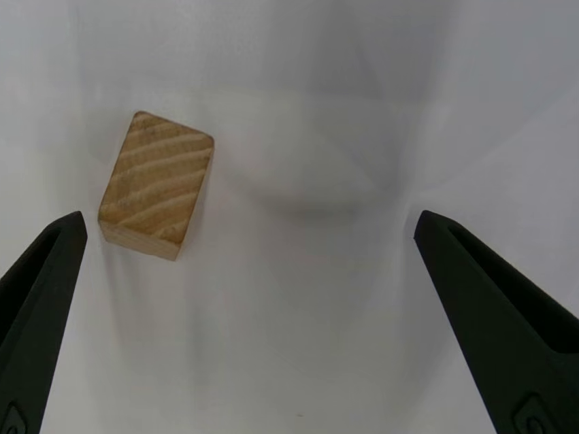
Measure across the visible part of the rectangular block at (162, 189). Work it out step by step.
Physical size ≈ 2.6 cm
Edges: (112, 171), (197, 202)
Size in the image = √((197 - 112)² + (202 - 171)²) = 90 px
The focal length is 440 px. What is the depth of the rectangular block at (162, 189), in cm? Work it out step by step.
Distance from the camera = focal length × physical size / size in the image = 440 × 2.6 / 90 = 12.7 cm
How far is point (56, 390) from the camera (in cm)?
21.0
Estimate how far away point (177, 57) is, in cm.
12.4
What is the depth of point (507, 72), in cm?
11.7
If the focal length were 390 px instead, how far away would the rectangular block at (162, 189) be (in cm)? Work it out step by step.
Distance from the camera = focal length × physical size / size in the image = 390 × 2.6 / 90 = 11.3 cm
